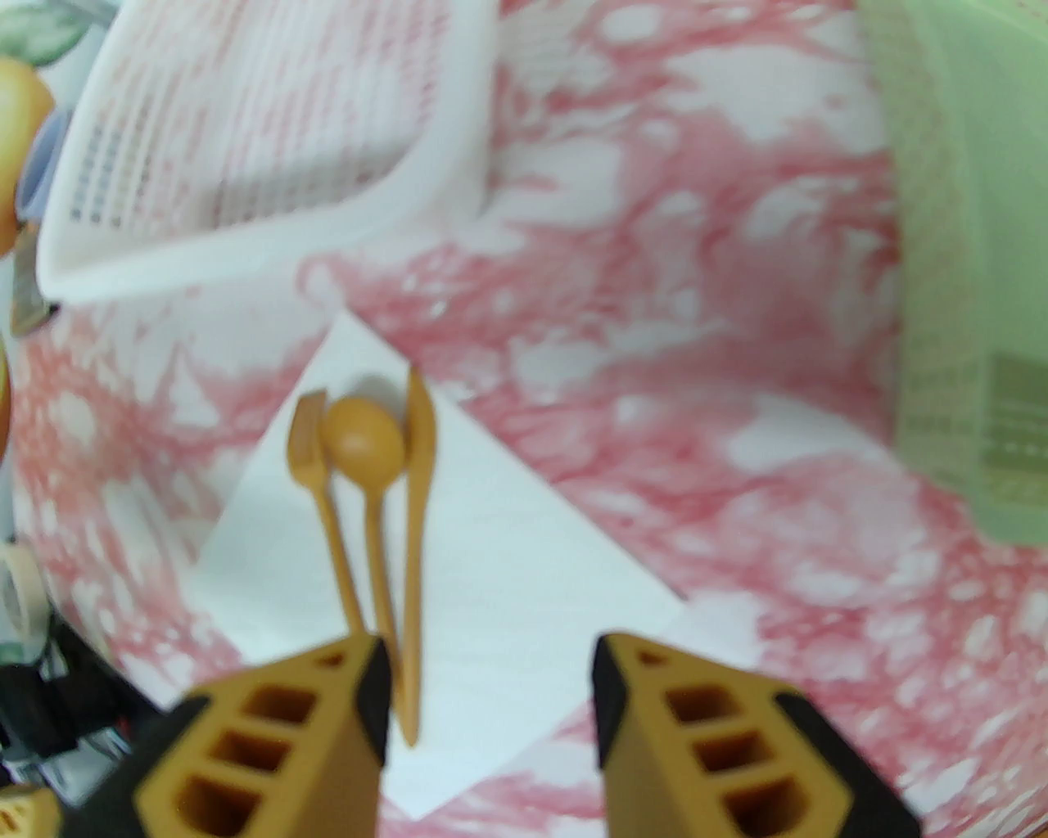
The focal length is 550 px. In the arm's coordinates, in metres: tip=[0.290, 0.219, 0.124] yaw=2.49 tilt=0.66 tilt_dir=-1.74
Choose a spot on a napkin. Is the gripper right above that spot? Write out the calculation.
Napkin: at (521, 580)
Where the gripper would land: (608, 548)
Offset right in the picture ≈ -0.036 m
Offset up in the picture ≈ -0.015 m
Picture right, in the arm's axes = (cos(yaw), sin(yaw)) = (cos(2.49), sin(2.49)) = (-0.795, 0.606)
Picture up, in the arm's axes = (-sin(yaw), cos(yaw)) = (-0.606, -0.795)
Move = offset right · picture right + offset up · picture up = -0.036 · (-0.795, 0.606) + (-0.015) · (-0.606, -0.795) = (0.038, -0.010) m
Goal = tip + move = (0.290, 0.219) + (0.038, -0.010) = (0.328, 0.209) m
Length of the move = √(0.038² + (-0.010)²) = 0.039 m
Lined up (within 0.02 m)? 0.039 ≥ 0.02, so no
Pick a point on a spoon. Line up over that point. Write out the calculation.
Spoon: at (365, 449)
Where the gripper would land: (608, 548)
Offset right in the picture ≈ -0.097 m
Offset up in the picture ≈ 0.040 m
Picture right, in the arm's axes = (cos(yaw), sin(yaw)) = (cos(2.49), sin(2.49)) = (-0.795, 0.606)
Picture up, in the arm's axes = (-sin(yaw), cos(yaw)) = (-0.606, -0.795)
Move = offset right · picture right + offset up · picture up = -0.097 · (-0.795, 0.606) + 0.040 · (-0.606, -0.795) = (0.053, -0.091) m
Goal = tip + move = (0.290, 0.219) + (0.053, -0.091) = (0.343, 0.128) m
Length of the move = √(0.053² + (-0.091)²) = 0.105 m
Lined up already (within 0.02 m)? 0.105 ≥ 0.02, so no
